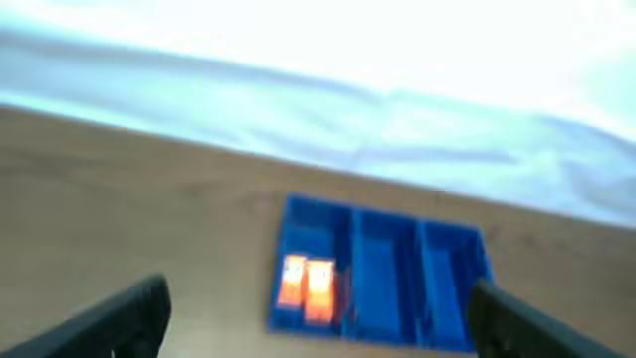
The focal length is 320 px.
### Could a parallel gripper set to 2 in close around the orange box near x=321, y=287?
Yes.

